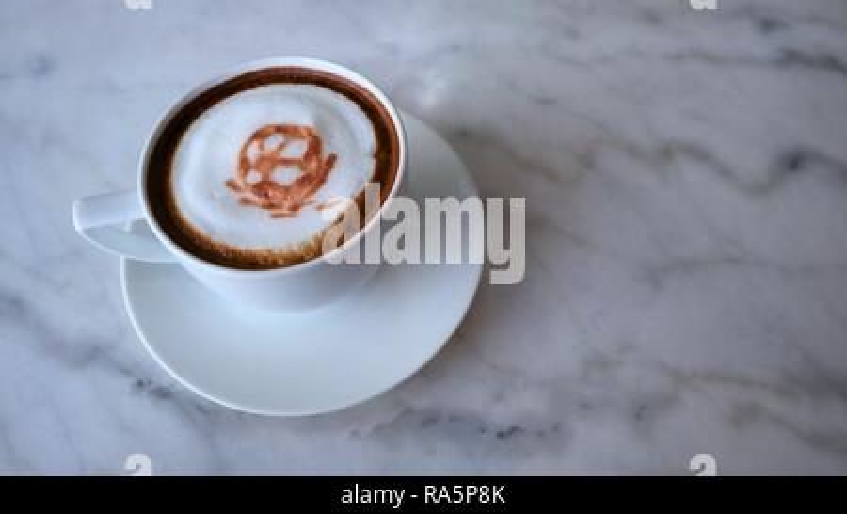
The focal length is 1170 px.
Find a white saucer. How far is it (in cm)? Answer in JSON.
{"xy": [313, 337], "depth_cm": 43.4}
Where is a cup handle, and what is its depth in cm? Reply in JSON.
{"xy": [108, 224], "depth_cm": 42.7}
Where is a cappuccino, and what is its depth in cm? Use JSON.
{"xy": [268, 166], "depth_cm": 42.2}
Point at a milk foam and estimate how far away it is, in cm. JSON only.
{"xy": [223, 162], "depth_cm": 42.5}
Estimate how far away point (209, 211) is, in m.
0.419
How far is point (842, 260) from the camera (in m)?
0.476
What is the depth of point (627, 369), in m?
0.452
